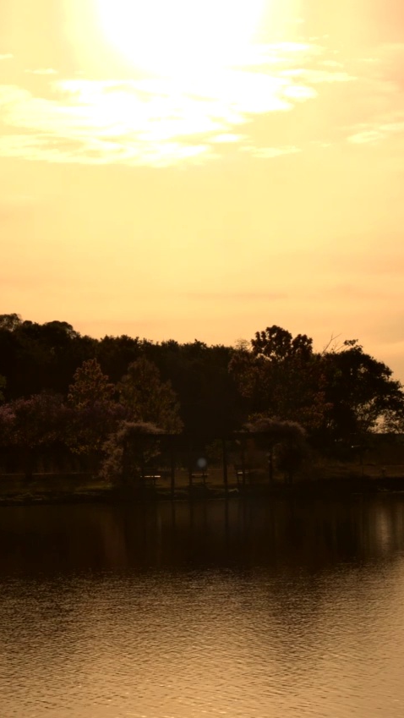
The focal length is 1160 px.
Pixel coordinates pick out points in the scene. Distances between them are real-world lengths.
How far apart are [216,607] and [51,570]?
821 centimetres

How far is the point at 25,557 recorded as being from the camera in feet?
108

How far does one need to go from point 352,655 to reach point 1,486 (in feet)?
144

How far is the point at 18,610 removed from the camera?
927 inches

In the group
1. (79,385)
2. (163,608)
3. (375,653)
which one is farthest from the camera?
(79,385)

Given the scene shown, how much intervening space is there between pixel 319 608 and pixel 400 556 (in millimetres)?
8780

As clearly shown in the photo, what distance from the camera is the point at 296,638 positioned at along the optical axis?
63.8ft

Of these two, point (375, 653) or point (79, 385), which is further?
point (79, 385)

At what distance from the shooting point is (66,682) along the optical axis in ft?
54.5

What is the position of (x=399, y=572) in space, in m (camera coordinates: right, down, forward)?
(4.68, 5.06, 27.69)

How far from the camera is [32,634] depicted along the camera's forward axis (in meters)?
20.5

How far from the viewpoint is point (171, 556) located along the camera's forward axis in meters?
32.4

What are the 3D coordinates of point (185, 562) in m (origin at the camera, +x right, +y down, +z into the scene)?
(-0.44, 5.39, 30.79)

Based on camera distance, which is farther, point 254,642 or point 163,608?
point 163,608

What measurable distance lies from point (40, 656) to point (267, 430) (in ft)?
136

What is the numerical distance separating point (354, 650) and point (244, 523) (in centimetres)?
2532

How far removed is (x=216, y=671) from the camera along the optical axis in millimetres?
17072

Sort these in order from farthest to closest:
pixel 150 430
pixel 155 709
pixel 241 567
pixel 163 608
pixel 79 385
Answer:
1. pixel 79 385
2. pixel 150 430
3. pixel 241 567
4. pixel 163 608
5. pixel 155 709

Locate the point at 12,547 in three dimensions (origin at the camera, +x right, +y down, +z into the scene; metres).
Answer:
(-5.89, 5.85, 36.09)

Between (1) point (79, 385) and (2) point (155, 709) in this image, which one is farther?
(1) point (79, 385)

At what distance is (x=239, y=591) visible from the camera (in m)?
25.1

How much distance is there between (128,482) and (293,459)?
28.5ft

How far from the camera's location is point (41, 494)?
56863 mm
